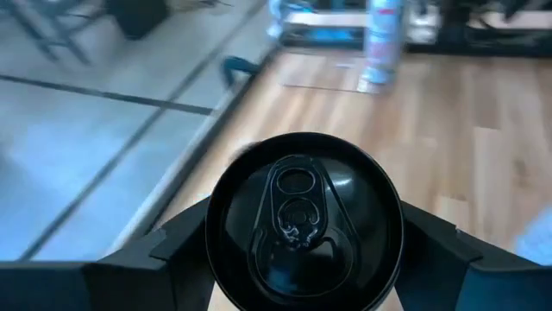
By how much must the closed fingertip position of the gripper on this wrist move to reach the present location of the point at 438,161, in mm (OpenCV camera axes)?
(221, -13, 290)

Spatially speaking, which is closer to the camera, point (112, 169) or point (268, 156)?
point (268, 156)

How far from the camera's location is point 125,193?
5.741 ft

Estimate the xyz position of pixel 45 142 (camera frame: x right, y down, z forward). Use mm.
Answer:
(-1914, -130, 2273)

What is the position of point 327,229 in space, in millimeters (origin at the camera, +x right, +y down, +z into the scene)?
(14, 20, 78)

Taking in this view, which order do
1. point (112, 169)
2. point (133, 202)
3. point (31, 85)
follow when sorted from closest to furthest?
point (133, 202), point (112, 169), point (31, 85)

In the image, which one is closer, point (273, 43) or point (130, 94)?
point (273, 43)

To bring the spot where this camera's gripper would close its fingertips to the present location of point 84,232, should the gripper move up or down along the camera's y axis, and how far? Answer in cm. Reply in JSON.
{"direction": "down", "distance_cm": 41.4}

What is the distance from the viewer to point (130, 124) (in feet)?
7.370

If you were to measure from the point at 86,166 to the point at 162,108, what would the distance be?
70.8 cm

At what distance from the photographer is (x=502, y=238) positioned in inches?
12.57

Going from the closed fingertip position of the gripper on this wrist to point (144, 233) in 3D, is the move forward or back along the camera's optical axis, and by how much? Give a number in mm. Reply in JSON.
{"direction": "forward", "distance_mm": 283}

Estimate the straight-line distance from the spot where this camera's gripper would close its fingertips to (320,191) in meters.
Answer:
0.031

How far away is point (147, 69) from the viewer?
2.833 m

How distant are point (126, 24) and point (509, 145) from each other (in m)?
3.862

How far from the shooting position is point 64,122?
2433 millimetres

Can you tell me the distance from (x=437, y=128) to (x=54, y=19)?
402.2 centimetres

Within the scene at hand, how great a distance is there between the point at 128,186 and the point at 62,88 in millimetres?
1881

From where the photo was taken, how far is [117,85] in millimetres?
2720

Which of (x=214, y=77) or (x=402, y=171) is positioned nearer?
(x=402, y=171)

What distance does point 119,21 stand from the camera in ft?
10.533

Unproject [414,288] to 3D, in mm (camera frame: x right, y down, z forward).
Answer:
(38, 37, 78)

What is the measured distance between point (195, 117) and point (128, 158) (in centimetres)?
56.2

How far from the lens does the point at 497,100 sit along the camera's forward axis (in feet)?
1.489

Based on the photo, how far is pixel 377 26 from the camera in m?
0.455

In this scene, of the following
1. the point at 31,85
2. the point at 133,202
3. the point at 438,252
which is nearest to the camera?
the point at 438,252

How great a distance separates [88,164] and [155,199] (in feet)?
6.496
